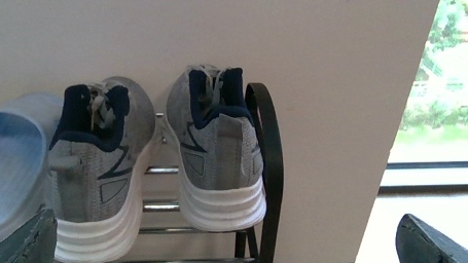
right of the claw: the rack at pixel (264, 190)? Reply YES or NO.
YES
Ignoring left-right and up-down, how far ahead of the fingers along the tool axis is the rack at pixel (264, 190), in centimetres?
Around 20.9 cm
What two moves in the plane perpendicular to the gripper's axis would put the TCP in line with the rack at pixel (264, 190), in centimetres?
Right by 5.3 cm, down by 15.4 cm
